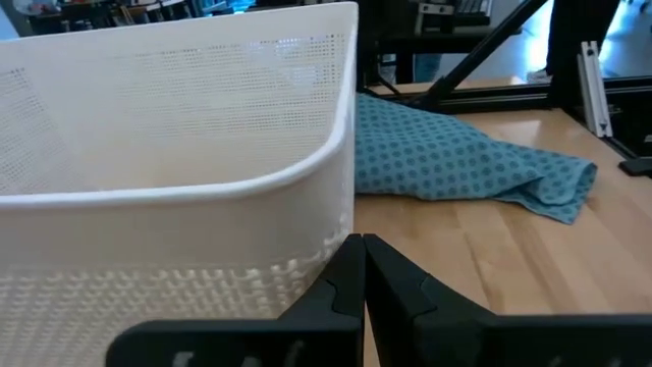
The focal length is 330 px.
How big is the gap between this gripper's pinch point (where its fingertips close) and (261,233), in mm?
41

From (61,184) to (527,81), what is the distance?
778 mm

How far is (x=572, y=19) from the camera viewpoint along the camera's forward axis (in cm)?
52.9

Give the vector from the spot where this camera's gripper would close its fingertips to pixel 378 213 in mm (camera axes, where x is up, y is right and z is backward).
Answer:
(-13, 50, -290)

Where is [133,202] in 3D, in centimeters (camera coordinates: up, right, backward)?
(-0.3, -4.4, -7.5)

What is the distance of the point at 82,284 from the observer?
0.091 m

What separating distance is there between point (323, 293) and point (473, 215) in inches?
13.99

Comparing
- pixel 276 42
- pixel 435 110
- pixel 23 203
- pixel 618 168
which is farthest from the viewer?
pixel 435 110

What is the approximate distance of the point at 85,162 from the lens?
14.27 inches

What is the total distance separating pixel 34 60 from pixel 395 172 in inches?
15.41

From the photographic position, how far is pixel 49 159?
1.074ft

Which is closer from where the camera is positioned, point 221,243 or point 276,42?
point 221,243

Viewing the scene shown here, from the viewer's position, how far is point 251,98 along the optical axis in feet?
1.126

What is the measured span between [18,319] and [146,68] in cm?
29.6

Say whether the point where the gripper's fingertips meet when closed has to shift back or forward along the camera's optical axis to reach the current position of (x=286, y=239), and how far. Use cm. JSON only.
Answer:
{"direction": "back", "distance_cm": 2.8}

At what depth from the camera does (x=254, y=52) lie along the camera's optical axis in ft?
1.062

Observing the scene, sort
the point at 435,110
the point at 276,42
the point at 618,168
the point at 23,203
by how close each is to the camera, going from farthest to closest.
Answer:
the point at 435,110 → the point at 618,168 → the point at 276,42 → the point at 23,203

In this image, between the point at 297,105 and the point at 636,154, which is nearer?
the point at 297,105

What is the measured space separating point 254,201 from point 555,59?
68.2 cm

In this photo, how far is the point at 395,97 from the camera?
2.170ft

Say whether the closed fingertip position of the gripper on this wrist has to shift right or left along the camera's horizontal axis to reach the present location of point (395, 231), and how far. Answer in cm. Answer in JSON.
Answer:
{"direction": "right", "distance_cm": 6.5}

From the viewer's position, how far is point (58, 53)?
0.324m

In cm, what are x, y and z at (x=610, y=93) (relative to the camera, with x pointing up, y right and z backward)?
(17.3, 51.8, -59.9)

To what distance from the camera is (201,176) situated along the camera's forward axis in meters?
0.379

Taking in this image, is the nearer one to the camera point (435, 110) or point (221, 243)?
point (221, 243)

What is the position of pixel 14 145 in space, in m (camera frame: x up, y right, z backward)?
(0.038, -0.285, -0.296)

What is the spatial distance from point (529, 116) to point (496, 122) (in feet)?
0.221
